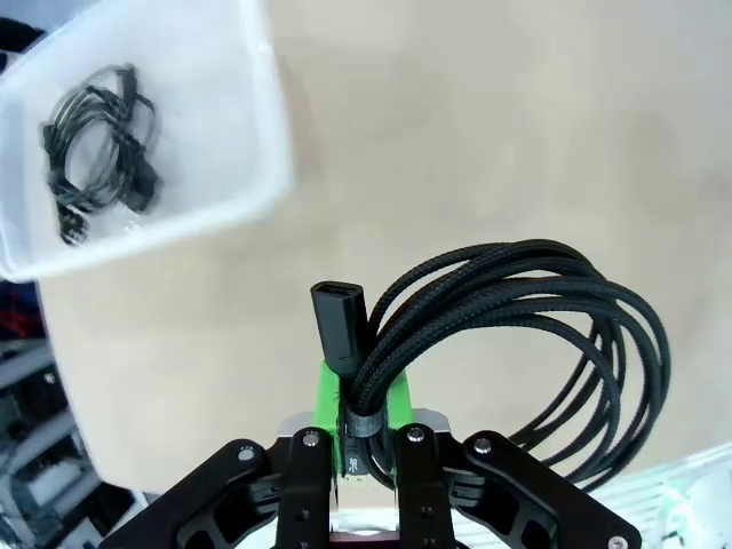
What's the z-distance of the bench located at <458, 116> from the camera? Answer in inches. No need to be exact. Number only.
13
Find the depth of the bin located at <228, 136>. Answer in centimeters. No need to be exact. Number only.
36
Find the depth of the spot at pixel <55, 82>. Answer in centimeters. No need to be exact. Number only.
31
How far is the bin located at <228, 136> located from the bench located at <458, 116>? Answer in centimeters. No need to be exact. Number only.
21
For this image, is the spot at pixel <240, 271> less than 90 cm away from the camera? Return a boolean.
True
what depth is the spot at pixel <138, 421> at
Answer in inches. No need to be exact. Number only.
18
